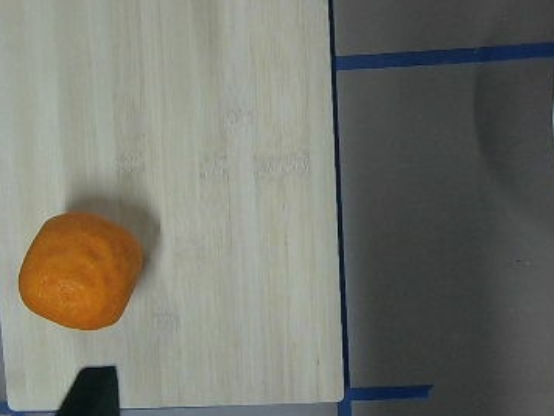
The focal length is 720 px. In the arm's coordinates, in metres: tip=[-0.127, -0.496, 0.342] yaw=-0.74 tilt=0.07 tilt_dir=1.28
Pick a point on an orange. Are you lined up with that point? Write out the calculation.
Orange: pixel (83, 262)
Going straight down, the gripper lands at: (314, 182)
Error right in the picture ≈ -0.141 m
Error up in the picture ≈ -0.037 m
Picture right, in the arm's axes = (cos(yaw), sin(yaw)) = (cos(-0.74), sin(-0.74)) = (0.738, -0.674)
Picture up, in the arm's axes = (-sin(yaw), cos(yaw)) = (0.674, 0.738)
Move = error right * picture right + error up * picture up = -0.141 * (0.738, -0.674) + (-0.037) * (0.674, 0.738) = (-0.129, 0.068) m
New position = tip + move = (-0.127, -0.496) + (-0.129, 0.068) = (-0.256, -0.428) m
Length of the move = sqrt((-0.129)^2 + 0.068^2) = 0.146 m
Lined up (within 0.02 m)? 0.146 >= 0.02, so no
